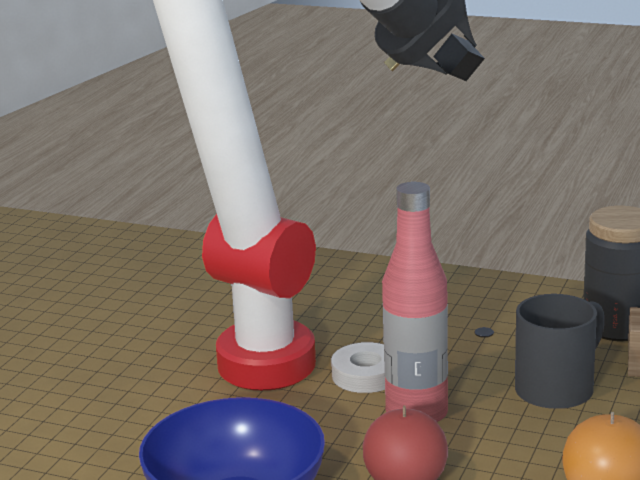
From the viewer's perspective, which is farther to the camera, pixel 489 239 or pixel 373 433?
pixel 489 239

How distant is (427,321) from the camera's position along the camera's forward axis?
1.267 metres

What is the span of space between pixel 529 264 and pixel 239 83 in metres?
2.489

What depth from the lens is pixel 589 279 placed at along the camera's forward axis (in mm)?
1436

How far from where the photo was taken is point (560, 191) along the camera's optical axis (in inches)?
161.20

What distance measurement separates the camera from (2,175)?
4413 millimetres

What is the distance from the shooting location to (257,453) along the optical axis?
49.33 inches

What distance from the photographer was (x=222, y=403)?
4.128 ft

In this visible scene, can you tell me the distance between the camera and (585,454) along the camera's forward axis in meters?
1.151

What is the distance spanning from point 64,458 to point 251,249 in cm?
26.2

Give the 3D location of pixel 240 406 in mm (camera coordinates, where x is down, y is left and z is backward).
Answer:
(151, 72, -1260)

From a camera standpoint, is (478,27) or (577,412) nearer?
(577,412)

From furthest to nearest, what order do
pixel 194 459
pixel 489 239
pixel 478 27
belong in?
pixel 478 27 > pixel 489 239 > pixel 194 459

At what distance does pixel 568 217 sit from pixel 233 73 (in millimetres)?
2795

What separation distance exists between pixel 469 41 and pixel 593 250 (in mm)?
318

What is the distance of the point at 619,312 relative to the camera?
1.426m

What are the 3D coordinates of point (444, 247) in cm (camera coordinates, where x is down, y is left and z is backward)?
(2.0, -33.8, -376.6)
